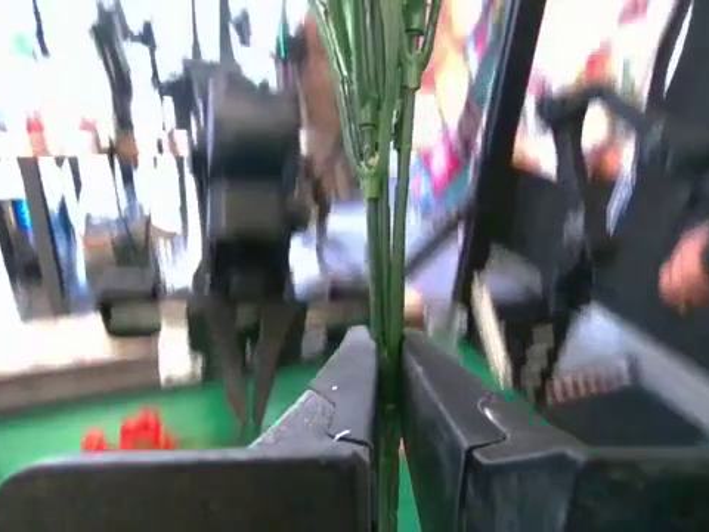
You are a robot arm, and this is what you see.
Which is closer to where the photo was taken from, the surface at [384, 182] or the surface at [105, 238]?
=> the surface at [384, 182]
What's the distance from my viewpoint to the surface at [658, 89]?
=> approx. 6.7 feet
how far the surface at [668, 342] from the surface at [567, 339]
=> approx. 5.5 feet
